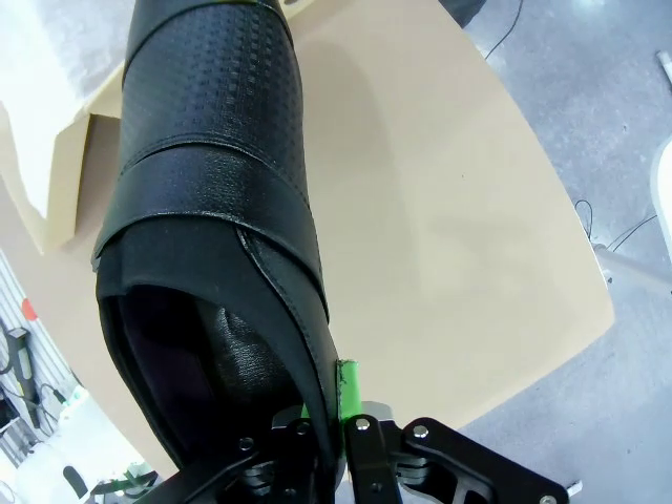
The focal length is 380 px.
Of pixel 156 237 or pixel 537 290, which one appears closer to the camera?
pixel 156 237

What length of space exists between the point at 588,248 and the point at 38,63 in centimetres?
52.5

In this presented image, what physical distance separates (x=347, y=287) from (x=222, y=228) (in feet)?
0.85

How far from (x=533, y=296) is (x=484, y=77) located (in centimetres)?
20.4

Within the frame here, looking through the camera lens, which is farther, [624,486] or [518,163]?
[624,486]

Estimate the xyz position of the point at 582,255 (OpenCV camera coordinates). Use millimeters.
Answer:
(235, -6, 310)

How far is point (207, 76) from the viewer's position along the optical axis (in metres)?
0.10

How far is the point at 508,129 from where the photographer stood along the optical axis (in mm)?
295

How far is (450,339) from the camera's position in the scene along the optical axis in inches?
13.44

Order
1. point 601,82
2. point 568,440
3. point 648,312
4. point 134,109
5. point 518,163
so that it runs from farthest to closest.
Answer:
point 568,440, point 648,312, point 601,82, point 518,163, point 134,109

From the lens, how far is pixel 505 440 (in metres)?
1.33

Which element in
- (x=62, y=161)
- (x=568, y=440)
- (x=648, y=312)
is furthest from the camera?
(x=568, y=440)

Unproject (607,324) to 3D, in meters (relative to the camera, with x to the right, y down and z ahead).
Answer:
(0.283, 0.066, 0.322)

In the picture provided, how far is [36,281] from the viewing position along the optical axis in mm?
391

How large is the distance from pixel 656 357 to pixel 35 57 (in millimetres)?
1974

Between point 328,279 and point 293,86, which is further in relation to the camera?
point 328,279

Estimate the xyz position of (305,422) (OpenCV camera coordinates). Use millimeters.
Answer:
(-9, 48, 106)

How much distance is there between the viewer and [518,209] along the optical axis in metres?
0.31

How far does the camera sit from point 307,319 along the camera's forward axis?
94 mm

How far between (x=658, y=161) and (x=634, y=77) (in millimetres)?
1178

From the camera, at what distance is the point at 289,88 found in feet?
0.39

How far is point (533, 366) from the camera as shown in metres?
0.34

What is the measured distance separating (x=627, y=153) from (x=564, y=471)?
138.8cm
